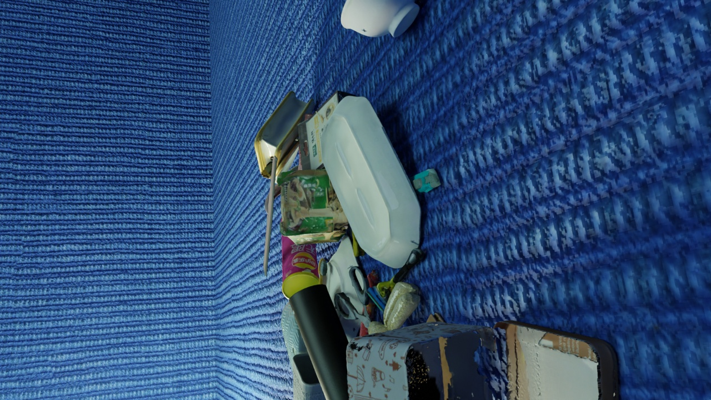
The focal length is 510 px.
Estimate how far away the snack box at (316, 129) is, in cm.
88.7
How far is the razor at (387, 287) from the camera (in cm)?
70.0
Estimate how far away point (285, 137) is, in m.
1.033
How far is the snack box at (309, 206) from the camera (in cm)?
88.1
